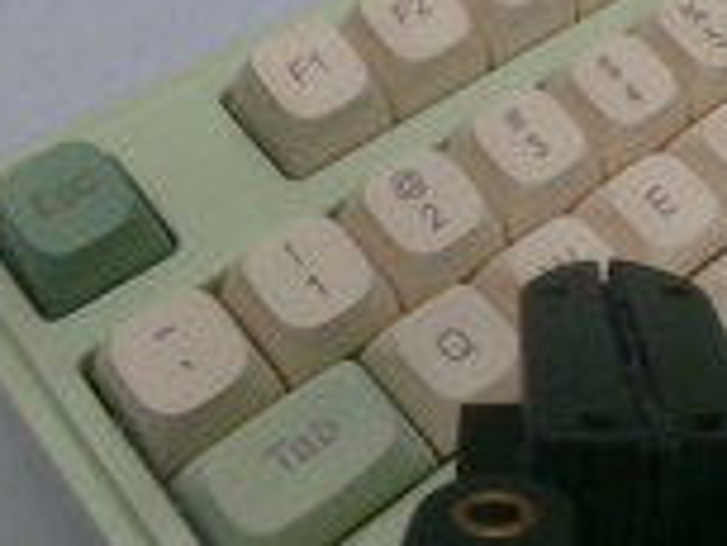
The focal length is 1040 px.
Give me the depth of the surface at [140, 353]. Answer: 12.9 centimeters
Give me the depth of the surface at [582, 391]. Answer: 7.9 centimeters
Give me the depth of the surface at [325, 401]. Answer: 12.8 centimeters
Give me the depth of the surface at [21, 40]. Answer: 21.1 centimeters
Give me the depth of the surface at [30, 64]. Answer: 20.8 centimeters
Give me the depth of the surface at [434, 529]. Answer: 6.9 centimeters
